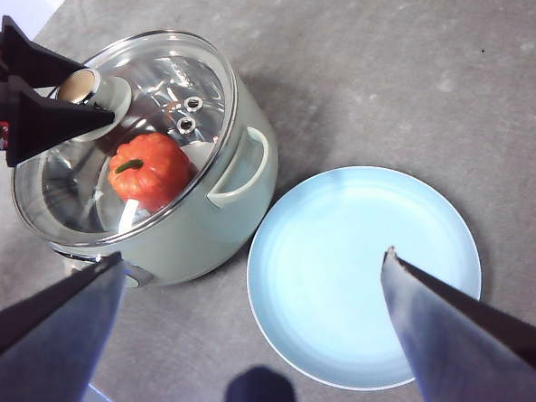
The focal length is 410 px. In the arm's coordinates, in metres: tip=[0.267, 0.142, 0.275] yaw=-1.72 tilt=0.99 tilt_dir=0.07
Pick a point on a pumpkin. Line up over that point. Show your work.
Pumpkin: at (148, 169)
Going straight down, the gripper lands at: (345, 378)
Gap right in the image ≈ -0.157 m
Gap up in the image ≈ 0.177 m
Image right, in the arm's axes = (cos(yaw), sin(yaw)) = (cos(-1.72), sin(-1.72)) = (-0.149, -0.989)
Image up, in the arm's axes = (-sin(yaw), cos(yaw)) = (0.989, -0.149)
Move = gap right × image right + gap up × image up = -0.157 × (-0.149, -0.989) + 0.177 × (0.989, -0.149) = (0.198, 0.129) m
Target = tip + move = (0.267, 0.142) + (0.198, 0.129) = (0.465, 0.271) m
Distance to move = √(0.198² + 0.129²) = 0.236 m
Lined up before the move (within 0.02 m)? 0.236 ≥ 0.02, so no
